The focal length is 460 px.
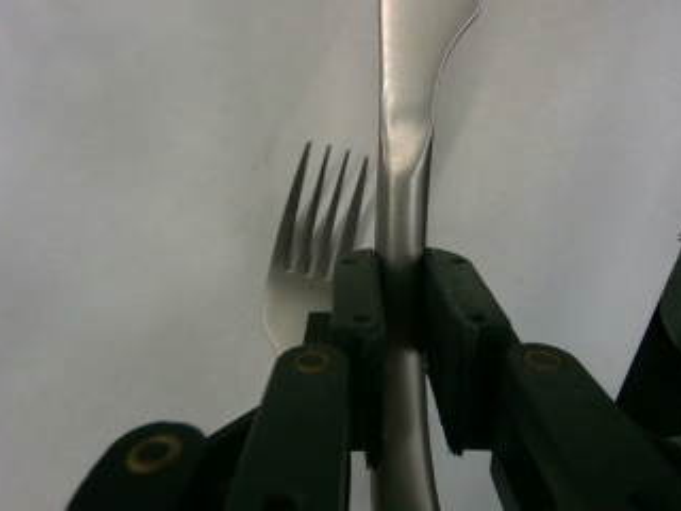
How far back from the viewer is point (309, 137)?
5.83 inches

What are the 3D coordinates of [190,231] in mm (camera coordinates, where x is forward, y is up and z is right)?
(143, 7, -46)

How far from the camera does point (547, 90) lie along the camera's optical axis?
0.512 ft

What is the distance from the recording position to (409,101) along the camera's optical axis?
3.39 inches

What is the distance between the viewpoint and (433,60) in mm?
84

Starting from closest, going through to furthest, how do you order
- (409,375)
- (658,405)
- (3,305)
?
(409,375), (3,305), (658,405)

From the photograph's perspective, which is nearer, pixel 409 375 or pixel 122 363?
pixel 409 375

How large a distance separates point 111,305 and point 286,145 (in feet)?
0.23

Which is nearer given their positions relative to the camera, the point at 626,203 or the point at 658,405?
the point at 626,203

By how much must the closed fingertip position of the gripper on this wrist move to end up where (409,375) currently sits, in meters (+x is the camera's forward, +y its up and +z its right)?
(-0.025, -0.015, -0.002)

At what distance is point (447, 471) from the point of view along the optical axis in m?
0.14

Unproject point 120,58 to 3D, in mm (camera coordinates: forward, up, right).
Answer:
(144, 60, -67)

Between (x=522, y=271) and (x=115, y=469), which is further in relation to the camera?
(x=522, y=271)

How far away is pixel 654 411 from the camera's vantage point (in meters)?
0.20

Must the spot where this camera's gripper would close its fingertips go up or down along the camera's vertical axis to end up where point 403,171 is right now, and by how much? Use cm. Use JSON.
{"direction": "up", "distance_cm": 2.3}

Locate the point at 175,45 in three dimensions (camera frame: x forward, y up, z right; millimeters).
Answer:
(146, 65, -51)

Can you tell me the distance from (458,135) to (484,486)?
0.12m

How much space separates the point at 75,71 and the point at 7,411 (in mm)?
102

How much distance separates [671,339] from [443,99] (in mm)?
160

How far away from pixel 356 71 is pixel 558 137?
7.3 centimetres

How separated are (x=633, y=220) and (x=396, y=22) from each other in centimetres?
12.1

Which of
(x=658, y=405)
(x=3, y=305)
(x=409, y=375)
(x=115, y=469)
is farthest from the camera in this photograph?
(x=658, y=405)

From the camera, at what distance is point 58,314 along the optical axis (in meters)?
0.14

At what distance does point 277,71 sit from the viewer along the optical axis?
5.85 inches

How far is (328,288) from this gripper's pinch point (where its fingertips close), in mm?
37

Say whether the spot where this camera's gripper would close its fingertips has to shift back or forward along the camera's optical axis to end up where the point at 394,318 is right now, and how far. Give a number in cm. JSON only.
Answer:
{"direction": "back", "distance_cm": 2.6}

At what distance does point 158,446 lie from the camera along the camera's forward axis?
0.06m
